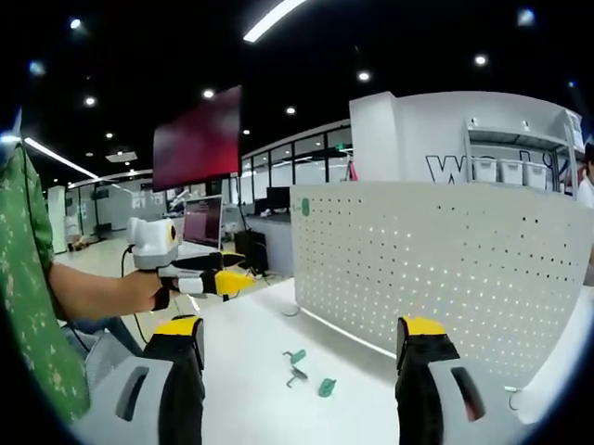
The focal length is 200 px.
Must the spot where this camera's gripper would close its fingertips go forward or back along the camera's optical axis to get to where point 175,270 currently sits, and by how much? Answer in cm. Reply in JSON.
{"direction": "forward", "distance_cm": 10.0}

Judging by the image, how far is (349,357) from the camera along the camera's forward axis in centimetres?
36.1

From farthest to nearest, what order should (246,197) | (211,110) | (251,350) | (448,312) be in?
(246,197) > (211,110) > (251,350) > (448,312)

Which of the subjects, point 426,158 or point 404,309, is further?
point 426,158

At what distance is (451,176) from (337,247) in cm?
247.2

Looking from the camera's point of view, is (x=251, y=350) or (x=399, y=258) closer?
(x=399, y=258)

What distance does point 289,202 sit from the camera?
10.142 ft

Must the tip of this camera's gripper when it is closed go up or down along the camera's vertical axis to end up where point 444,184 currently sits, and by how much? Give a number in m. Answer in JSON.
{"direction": "up", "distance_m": 0.124}

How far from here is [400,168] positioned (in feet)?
7.455

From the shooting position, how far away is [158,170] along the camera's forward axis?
0.758m

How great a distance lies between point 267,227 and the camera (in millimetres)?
2645

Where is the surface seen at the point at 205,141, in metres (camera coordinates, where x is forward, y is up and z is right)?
(0.630, 0.336, -0.360)

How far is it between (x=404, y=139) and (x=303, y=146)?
104.33 inches

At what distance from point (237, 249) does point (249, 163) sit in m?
3.788

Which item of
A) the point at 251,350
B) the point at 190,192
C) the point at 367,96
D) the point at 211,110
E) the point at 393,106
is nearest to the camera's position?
the point at 251,350

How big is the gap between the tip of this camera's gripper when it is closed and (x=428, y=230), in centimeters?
24.8

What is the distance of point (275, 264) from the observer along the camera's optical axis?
104.58 inches

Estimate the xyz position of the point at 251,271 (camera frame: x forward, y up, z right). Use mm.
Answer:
(2687, -594, -683)

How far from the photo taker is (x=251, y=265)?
8.848ft

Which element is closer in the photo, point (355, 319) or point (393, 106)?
point (355, 319)

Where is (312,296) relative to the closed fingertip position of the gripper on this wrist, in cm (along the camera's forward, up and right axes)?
(39.1, -12.9, 2.2)

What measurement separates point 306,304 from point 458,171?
2537 millimetres

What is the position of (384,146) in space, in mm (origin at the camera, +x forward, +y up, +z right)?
(2287, 1122, 1134)

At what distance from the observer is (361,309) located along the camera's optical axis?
39.7cm

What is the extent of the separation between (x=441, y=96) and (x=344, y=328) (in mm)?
3011

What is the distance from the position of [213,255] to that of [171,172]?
2.201 feet

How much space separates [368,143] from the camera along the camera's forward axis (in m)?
2.459
